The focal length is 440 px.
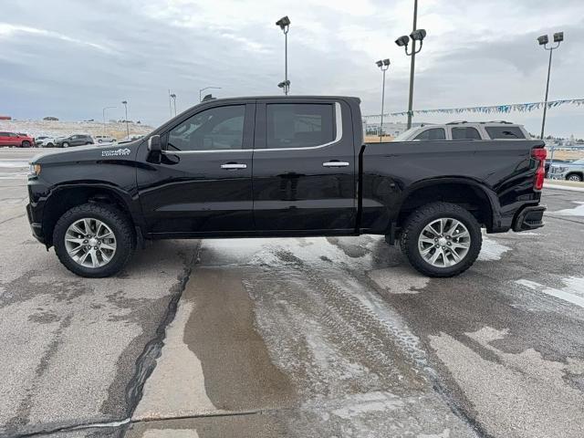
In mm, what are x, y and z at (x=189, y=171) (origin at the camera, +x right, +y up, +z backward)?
(-1091, 509, -4637)

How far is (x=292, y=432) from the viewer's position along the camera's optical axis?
238 centimetres

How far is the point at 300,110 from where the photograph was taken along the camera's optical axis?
15.8 feet

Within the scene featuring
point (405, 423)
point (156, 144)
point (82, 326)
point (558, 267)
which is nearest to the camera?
point (405, 423)

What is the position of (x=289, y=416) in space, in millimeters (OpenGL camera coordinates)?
(-13, -1144, -2527)

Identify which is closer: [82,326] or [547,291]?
[82,326]

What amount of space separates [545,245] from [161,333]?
18.7 feet

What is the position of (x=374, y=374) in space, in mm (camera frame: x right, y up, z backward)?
(560, -1055, -2959)

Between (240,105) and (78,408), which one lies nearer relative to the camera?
(78,408)

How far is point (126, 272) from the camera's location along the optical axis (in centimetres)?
516

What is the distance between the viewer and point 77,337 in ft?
11.5

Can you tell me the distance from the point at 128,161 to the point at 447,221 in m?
3.57

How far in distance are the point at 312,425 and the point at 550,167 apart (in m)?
22.0

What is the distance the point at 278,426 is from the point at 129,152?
3367 millimetres

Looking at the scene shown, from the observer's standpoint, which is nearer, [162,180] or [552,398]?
[552,398]

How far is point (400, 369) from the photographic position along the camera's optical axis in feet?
9.95

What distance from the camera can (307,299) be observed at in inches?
169

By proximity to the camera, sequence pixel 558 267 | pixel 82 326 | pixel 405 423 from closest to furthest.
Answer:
pixel 405 423 < pixel 82 326 < pixel 558 267

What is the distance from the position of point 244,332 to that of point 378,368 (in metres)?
1.14

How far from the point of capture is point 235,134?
186 inches

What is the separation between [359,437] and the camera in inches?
92.3

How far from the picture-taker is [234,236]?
16.1 ft

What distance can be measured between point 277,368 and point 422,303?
183 centimetres
